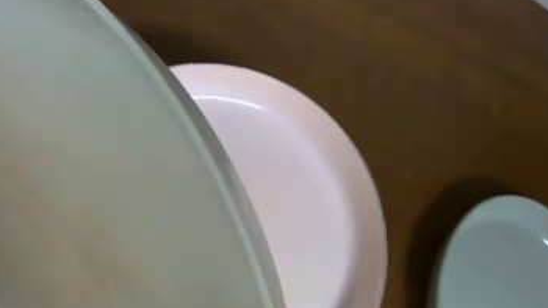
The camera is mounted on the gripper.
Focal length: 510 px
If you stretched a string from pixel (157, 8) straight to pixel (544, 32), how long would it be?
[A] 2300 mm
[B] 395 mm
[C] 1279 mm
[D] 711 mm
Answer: [B]
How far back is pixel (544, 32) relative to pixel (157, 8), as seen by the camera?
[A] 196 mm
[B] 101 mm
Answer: [A]
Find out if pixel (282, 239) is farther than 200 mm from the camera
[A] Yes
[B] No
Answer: [A]
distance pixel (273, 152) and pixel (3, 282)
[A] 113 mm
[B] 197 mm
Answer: [B]
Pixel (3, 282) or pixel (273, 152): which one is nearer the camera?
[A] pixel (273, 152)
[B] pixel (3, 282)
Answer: [B]
